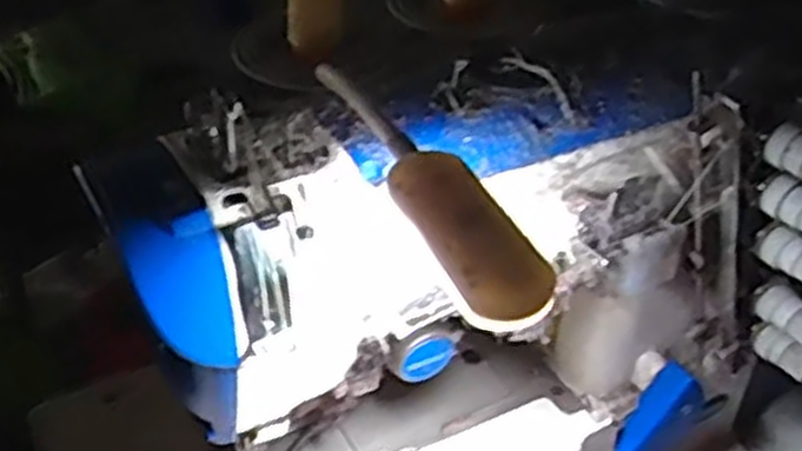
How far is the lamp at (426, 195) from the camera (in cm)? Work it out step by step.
Edge pixels: (316, 65), (535, 326)
Physical span ≈ 12.9 cm
Span in pixels = √((535 - 316)² + (326 - 65)²) = 341 px
Focal length ≈ 940 px
Distance from the camera = focal length · physical span / span in pixels = 940 · 12.9 / 341 = 35.6 cm
